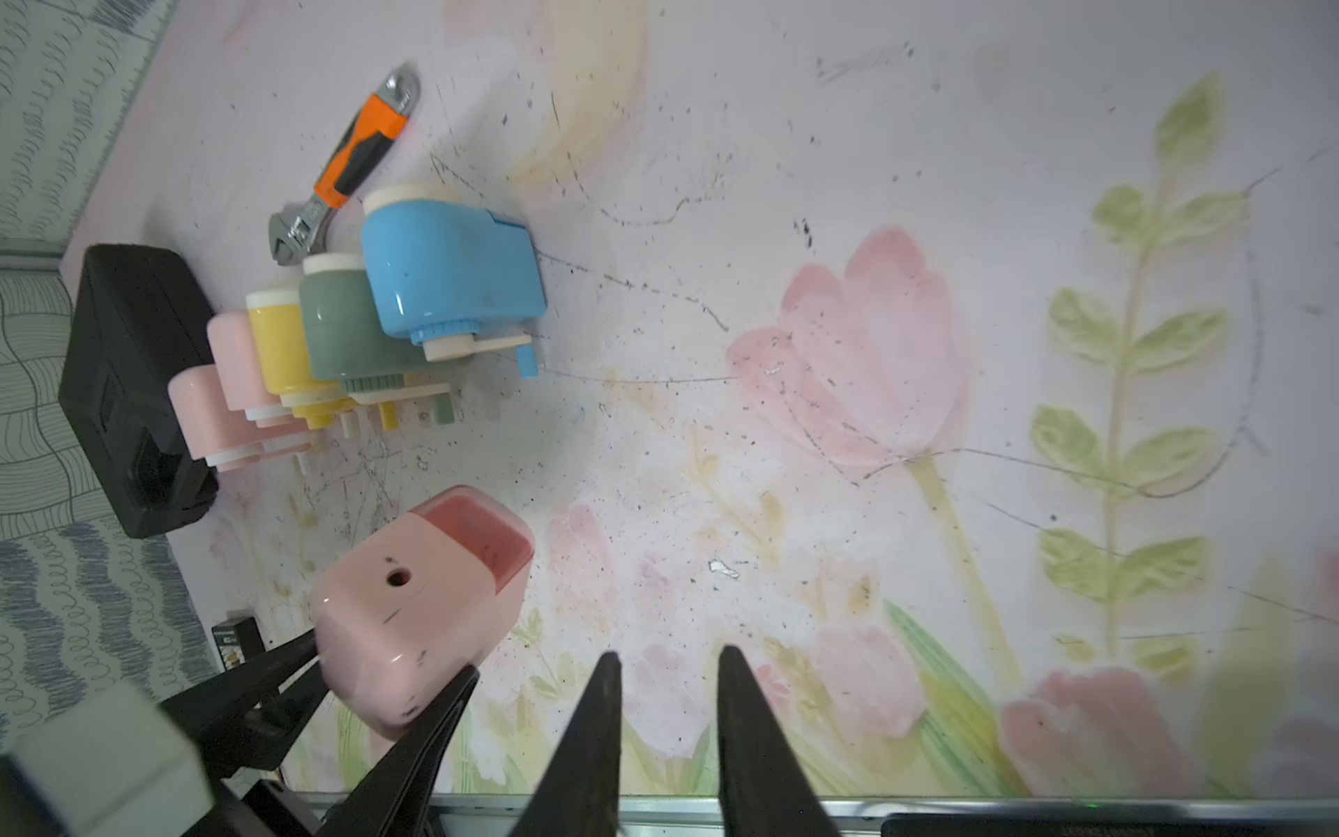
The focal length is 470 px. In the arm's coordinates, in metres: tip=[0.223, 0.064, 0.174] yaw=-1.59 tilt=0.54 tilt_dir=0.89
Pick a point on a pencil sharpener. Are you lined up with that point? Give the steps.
Pencil sharpener: at (407, 616)
Going straight down, the gripper lands at: (802, 470)
Offset right in the picture ≈ -0.124 m
Offset up in the picture ≈ -0.036 m
Picture right, in the arm's axes = (cos(yaw), sin(yaw)) = (cos(-1.59), sin(-1.59)) = (-0.019, -1.000)
Picture up, in the arm's axes = (-sin(yaw), cos(yaw)) = (1.000, -0.019)
Move = offset right * picture right + offset up * picture up = -0.124 * (-0.019, -1.000) + (-0.036) * (1.000, -0.019) = (-0.034, 0.125) m
Goal = tip + move = (0.223, 0.064) + (-0.034, 0.125) = (0.189, 0.189) m
Length of the move = sqrt((-0.034)^2 + 0.125^2) = 0.130 m
Lined up (within 0.02 m)? 0.130 >= 0.02, so no
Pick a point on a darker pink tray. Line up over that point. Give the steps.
Darker pink tray: at (483, 540)
Going straight down, the gripper lands at: (802, 470)
Offset right in the picture ≈ -0.127 m
Offset up in the picture ≈ -0.023 m
Picture right, in the arm's axes = (cos(yaw), sin(yaw)) = (cos(-1.59), sin(-1.59)) = (-0.019, -1.000)
Picture up, in the arm's axes = (-sin(yaw), cos(yaw)) = (1.000, -0.019)
Move = offset right * picture right + offset up * picture up = -0.127 * (-0.019, -1.000) + (-0.023) * (1.000, -0.019) = (-0.021, 0.127) m
Goal = tip + move = (0.223, 0.064) + (-0.021, 0.127) = (0.202, 0.191) m
Length of the move = sqrt((-0.021)^2 + 0.127^2) = 0.129 m
Lined up to begin with (within 0.02 m)? 0.129 >= 0.02, so no
